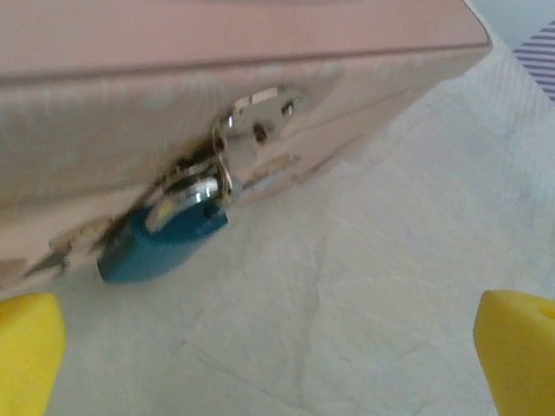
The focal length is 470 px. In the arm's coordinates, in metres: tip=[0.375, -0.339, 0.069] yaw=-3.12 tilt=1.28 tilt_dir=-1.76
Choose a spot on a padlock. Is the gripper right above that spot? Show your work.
Padlock: pixel (163, 231)
Going straight down, the gripper lands at: (165, 380)
Gap right in the picture ≈ -0.021 m
Gap up in the picture ≈ 0.016 m
Picture right, in the arm's axes = (cos(yaw), sin(yaw)) = (cos(-3.12), sin(-3.12)) = (-1.000, -0.022)
Picture up, in the arm's axes = (-sin(yaw), cos(yaw)) = (0.022, -1.000)
Move = gap right × picture right + gap up × picture up = -0.021 × (-1.000, -0.022) + 0.016 × (0.022, -1.000) = (0.021, -0.016) m
Target = tip + move = (0.375, -0.339) + (0.021, -0.016) = (0.396, -0.355) m
Distance to move = √(0.021² + (-0.016)²) = 0.026 m
Lined up (within 0.02 m)? 0.026 ≥ 0.02, so no
